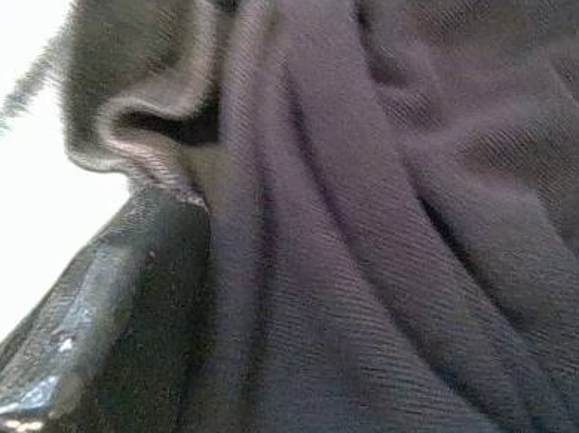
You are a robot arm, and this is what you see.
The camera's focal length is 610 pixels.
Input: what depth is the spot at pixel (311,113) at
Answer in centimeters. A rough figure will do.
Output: 9 centimeters
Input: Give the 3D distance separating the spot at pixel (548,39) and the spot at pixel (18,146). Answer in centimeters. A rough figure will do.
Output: 13 centimeters
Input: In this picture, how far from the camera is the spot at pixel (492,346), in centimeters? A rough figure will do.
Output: 8 centimeters
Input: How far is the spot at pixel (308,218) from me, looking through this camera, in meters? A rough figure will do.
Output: 0.09 meters
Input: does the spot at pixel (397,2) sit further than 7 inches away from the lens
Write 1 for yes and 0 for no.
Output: 0
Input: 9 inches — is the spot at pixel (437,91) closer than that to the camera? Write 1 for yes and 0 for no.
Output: 1
